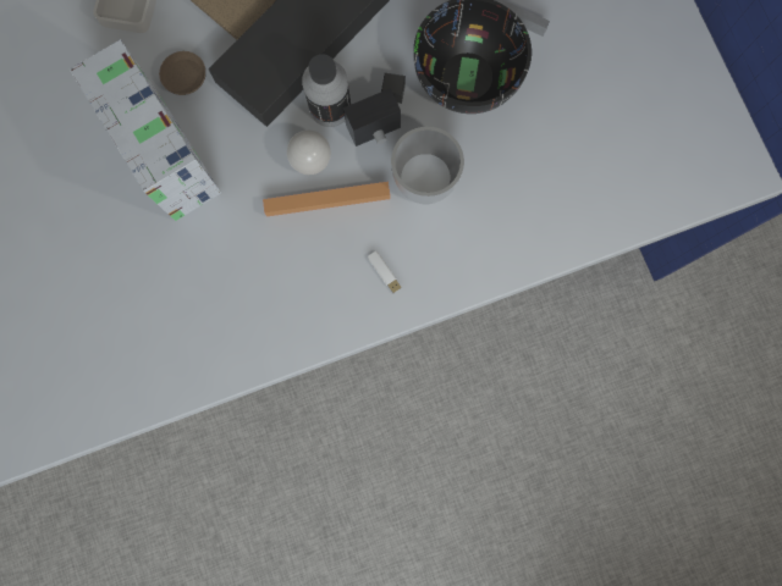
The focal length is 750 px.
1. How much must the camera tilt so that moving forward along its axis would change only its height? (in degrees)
about 10 degrees
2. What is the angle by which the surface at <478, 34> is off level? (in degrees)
about 50 degrees
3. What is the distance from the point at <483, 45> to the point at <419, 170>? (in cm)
about 17.8 cm
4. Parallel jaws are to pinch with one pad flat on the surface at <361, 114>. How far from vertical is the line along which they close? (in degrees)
about 0 degrees
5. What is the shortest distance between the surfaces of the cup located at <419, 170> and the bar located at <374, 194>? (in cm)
about 0.9 cm
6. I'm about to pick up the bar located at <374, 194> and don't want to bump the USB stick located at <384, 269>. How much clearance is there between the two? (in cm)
about 6.2 cm
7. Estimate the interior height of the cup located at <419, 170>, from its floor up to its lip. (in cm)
about 5.7 cm
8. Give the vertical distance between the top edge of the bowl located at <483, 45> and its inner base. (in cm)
about 6.4 cm
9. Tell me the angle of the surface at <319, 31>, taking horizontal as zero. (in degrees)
about 0 degrees
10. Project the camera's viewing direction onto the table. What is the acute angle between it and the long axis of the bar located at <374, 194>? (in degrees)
about 84 degrees
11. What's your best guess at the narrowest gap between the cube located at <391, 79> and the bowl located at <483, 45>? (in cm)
about 1.8 cm
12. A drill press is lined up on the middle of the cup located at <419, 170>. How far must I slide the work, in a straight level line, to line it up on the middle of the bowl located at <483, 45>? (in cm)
about 14.2 cm
